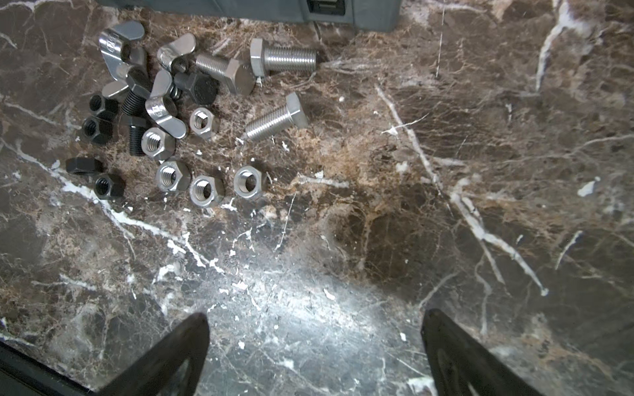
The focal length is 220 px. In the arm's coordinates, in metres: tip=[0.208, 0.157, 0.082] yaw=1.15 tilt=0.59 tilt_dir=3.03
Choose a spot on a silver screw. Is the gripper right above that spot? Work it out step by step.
Silver screw: pixel (289, 116)
Where the gripper would land: (337, 278)
Offset right in the picture: about -0.032 m
Offset up in the picture: about 0.112 m
Picture right, in the arm's axes = (cos(yaw), sin(yaw)) = (cos(1.15), sin(1.15)) = (0.408, 0.913)
Picture up, in the arm's axes = (-sin(yaw), cos(yaw)) = (-0.913, 0.408)
Move = offset right * picture right + offset up * picture up = -0.032 * (0.408, 0.913) + 0.112 * (-0.913, 0.408) = (-0.115, 0.016) m
Goal = tip + move = (0.208, 0.157) + (-0.115, 0.016) = (0.093, 0.173) m
Distance to move = sqrt((-0.115)^2 + 0.016^2) = 0.116 m
Lined up (within 0.02 m)? 0.116 >= 0.02, so no
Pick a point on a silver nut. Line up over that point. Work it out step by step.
Silver nut: pixel (172, 174)
Where the gripper would land: (337, 278)
Offset right in the picture: about -0.147 m
Offset up in the picture: about 0.078 m
Picture right, in the arm's axes = (cos(yaw), sin(yaw)) = (cos(1.15), sin(1.15)) = (0.408, 0.913)
Picture up, in the arm's axes = (-sin(yaw), cos(yaw)) = (-0.913, 0.408)
Move = offset right * picture right + offset up * picture up = -0.147 * (0.408, 0.913) + 0.078 * (-0.913, 0.408) = (-0.131, -0.102) m
Goal = tip + move = (0.208, 0.157) + (-0.131, -0.102) = (0.077, 0.055) m
Distance to move = sqrt((-0.131)^2 + (-0.102)^2) = 0.166 m
Lined up before the move (within 0.02 m)? 0.166 >= 0.02, so no
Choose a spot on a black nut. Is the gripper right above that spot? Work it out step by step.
Black nut: pixel (109, 183)
Where the gripper would land: (337, 278)
Offset right in the picture: about -0.204 m
Offset up in the picture: about 0.070 m
Picture right, in the arm's axes = (cos(yaw), sin(yaw)) = (cos(1.15), sin(1.15)) = (0.408, 0.913)
Picture up, in the arm's axes = (-sin(yaw), cos(yaw)) = (-0.913, 0.408)
Move = offset right * picture right + offset up * picture up = -0.204 * (0.408, 0.913) + 0.070 * (-0.913, 0.408) = (-0.147, -0.158) m
Goal = tip + move = (0.208, 0.157) + (-0.147, -0.158) = (0.061, -0.001) m
Distance to move = sqrt((-0.147)^2 + (-0.158)^2) = 0.216 m
Lined up (within 0.02 m)? 0.216 >= 0.02, so no
